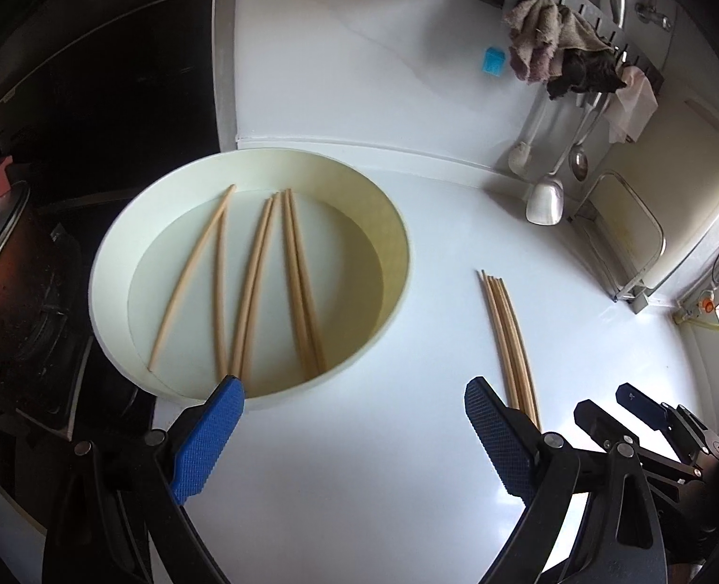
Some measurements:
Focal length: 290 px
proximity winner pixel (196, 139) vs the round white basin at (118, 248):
The round white basin at (118, 248)
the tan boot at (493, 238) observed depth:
Not found
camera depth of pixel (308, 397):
9 in
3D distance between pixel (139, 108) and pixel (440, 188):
19 in
